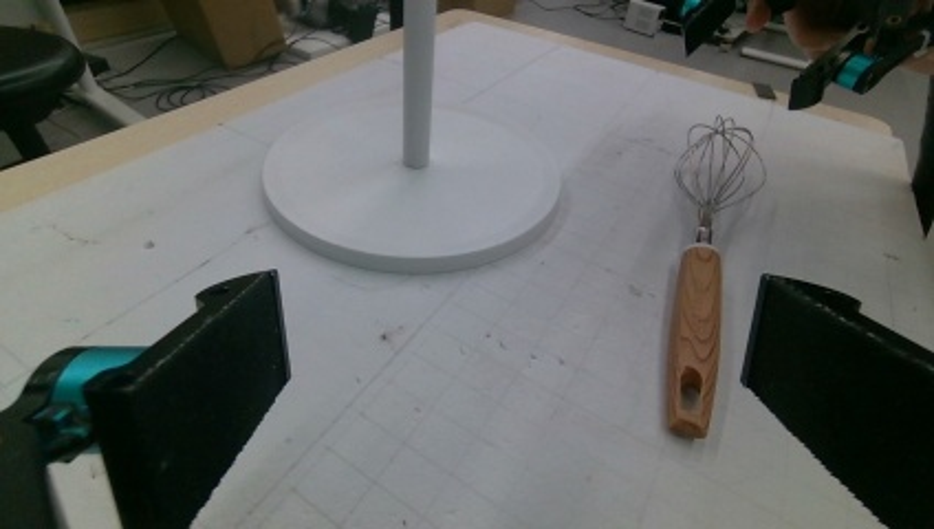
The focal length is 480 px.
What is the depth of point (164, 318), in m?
0.239
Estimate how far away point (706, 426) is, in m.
0.208
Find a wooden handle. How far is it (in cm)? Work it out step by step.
Location: (692, 342)
Edges: (670, 340), (718, 342)
Apparent span = sqrt((718 - 670)^2 + (342 - 340)^2) = 48 px
Actual span ≈ 2.2 cm
Depth = focal length * actual span / apparent span = 480 * 2.2 / 48 = 22.0 cm
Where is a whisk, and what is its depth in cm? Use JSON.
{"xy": [714, 179], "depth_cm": 38.5}
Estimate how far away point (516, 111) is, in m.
0.448
